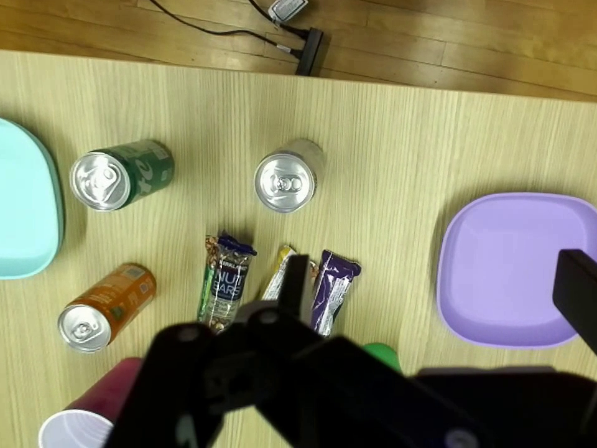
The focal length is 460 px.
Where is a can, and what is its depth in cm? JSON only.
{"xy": [121, 173], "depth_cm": 40.5}
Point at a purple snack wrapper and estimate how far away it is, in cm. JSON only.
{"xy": [339, 269], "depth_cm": 52.2}
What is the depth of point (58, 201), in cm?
50.0
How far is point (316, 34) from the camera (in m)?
1.145
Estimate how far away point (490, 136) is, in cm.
48.4
